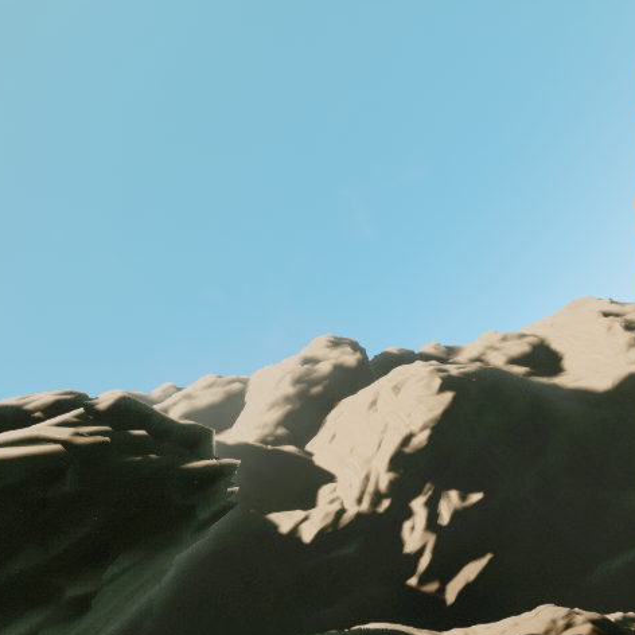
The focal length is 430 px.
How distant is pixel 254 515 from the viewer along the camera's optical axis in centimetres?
5334

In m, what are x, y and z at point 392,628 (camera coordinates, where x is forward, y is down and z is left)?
(15.62, 11.86, -2.87)

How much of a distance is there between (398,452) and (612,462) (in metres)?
29.7

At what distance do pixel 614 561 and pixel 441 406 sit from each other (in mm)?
24734

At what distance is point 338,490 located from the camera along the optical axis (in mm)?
53386

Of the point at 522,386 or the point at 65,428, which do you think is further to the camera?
the point at 522,386

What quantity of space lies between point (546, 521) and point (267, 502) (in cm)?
3483

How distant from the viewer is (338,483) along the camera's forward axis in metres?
54.9

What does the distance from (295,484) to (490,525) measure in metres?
26.4

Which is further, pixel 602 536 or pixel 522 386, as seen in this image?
pixel 522 386

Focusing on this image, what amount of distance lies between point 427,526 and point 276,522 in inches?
707

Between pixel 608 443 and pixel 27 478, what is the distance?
69117 millimetres

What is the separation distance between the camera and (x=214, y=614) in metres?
40.0

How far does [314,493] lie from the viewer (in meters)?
55.8

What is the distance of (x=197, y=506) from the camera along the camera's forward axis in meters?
9.10

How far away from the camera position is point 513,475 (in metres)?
50.2

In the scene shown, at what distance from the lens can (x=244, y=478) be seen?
62.3 metres

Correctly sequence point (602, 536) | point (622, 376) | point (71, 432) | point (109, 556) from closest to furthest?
1. point (109, 556)
2. point (71, 432)
3. point (602, 536)
4. point (622, 376)

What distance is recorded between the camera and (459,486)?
48.2 meters

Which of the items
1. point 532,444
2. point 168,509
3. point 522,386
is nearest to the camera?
point 168,509

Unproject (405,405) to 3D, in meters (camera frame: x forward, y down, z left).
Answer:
(57.25, 12.11, -12.15)

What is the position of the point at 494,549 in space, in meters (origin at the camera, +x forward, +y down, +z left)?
(43.84, 25.05, -19.12)

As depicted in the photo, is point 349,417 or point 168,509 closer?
point 168,509
